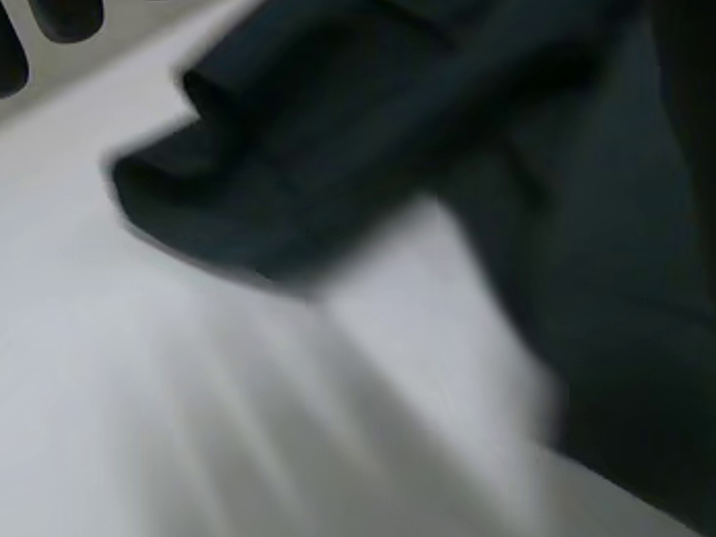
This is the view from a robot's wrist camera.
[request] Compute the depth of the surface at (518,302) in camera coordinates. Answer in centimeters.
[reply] 28.6
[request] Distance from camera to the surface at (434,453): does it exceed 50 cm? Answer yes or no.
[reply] No
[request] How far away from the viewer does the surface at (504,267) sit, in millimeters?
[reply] 301
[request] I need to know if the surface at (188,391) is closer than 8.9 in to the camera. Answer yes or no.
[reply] No
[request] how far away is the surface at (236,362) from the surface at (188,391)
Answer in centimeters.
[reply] 2.2
